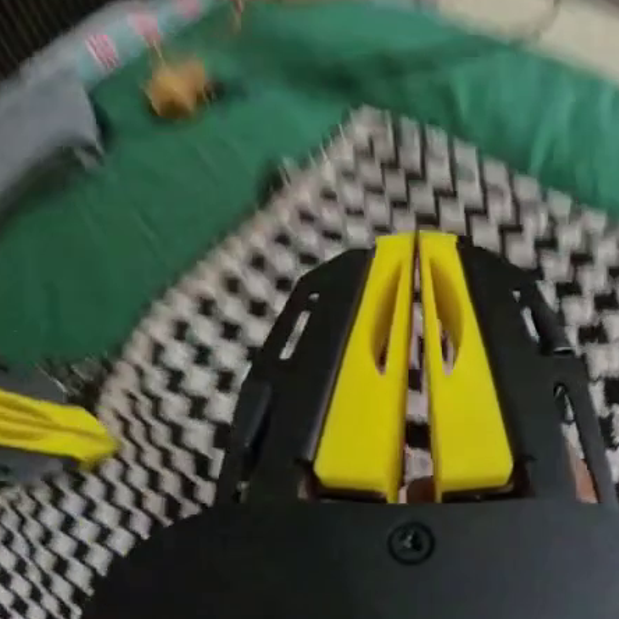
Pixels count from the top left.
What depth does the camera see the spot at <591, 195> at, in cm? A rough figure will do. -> about 28 centimeters
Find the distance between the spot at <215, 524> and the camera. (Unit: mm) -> about 58 millimeters
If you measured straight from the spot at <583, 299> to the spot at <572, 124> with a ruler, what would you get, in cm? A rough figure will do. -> about 23 centimeters
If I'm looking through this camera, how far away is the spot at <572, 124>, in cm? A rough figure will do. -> about 32 centimeters
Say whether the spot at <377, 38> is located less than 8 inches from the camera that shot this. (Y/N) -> N
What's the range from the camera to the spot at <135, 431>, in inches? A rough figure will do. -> about 12 inches
